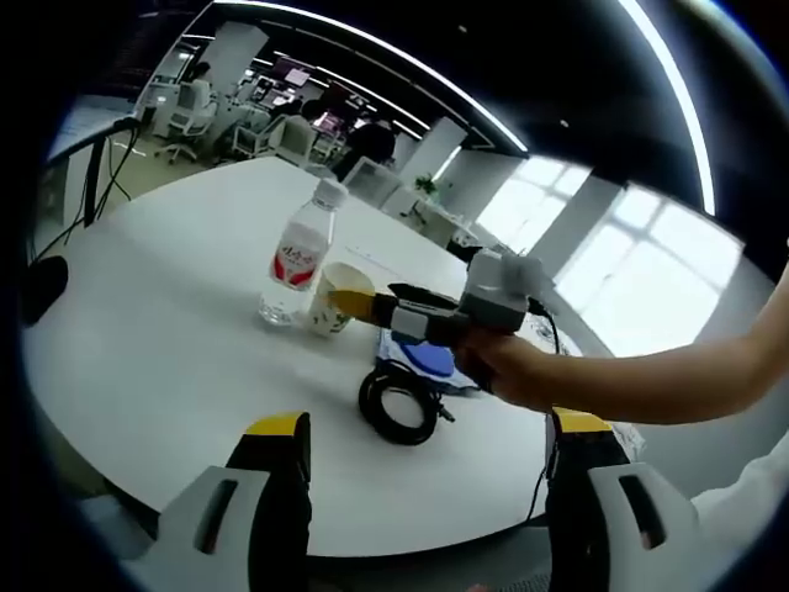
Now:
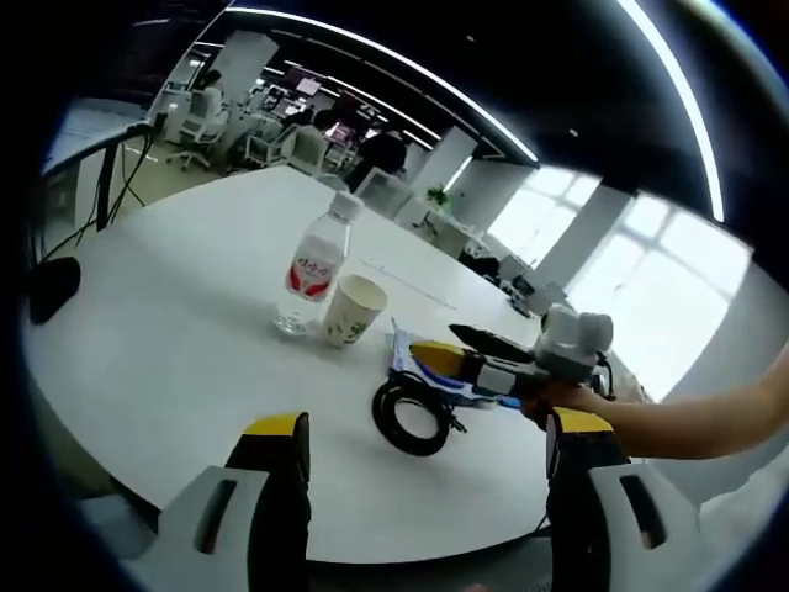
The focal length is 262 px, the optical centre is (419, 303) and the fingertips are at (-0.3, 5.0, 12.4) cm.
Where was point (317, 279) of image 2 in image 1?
[301, 267]
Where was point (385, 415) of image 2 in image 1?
[371, 405]
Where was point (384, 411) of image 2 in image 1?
[370, 400]
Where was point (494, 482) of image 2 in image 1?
[484, 472]
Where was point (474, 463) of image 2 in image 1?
[462, 452]
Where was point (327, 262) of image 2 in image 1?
[311, 250]
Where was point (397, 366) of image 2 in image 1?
[384, 355]
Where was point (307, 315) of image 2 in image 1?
[292, 304]
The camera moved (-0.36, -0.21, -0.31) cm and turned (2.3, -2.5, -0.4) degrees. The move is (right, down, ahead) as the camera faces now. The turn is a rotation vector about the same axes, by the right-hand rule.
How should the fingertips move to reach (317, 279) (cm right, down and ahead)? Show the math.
In image 1: (301, 267)
Lens distortion: small
Without the rotation = (301, 267) rotated by (-2.3, 2.5, 0.4) degrees = (315, 277)
Shift in x = 315 − 317 = -2 px, too small to triangulate
Estimated depth ≈ 25.8 cm
Right of the camera ≈ -10.7 cm
Down from the camera ≈ -2.6 cm
Offset = (right, down, depth) − fingertips = (-10.7, -2.6, 25.8) − (-0.3, 5.0, 12.4) = (-10.4, -7.6, 13.4) cm
Would the fingertips close on that exact spot? no
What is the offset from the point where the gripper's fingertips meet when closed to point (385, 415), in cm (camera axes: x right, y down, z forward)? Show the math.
In image 1: (371, 405)
Lens distortion: small
Without the rotation = (371, 405) rotated by (-2.3, 2.5, 0.4) degrees = (381, 416)
Shift in x = 381 − 385 = -4 px, too small to triangulate
Estimated depth ≈ 27.4 cm
Right of the camera ≈ -3.9 cm
Down from the camera ≈ 12.6 cm
Offset = (right, down, depth) − fingertips = (-3.9, 12.6, 27.4) − (-0.3, 5.0, 12.4) = (-3.6, 7.6, 15.0) cm
Would the fingertips close on that exact spot? no
